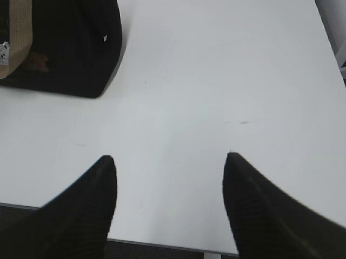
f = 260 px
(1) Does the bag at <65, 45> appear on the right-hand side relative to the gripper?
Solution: no
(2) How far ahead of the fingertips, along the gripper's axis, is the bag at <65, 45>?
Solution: That'd be 0.269 m.
